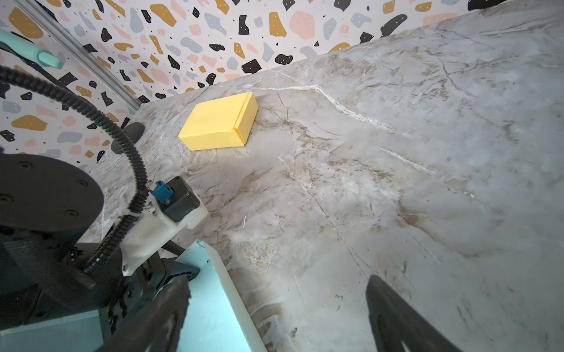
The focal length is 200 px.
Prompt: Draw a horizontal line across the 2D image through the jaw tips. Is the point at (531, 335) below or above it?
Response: below

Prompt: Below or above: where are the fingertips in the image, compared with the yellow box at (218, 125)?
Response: below

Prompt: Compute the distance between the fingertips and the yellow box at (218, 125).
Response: 34.6 cm

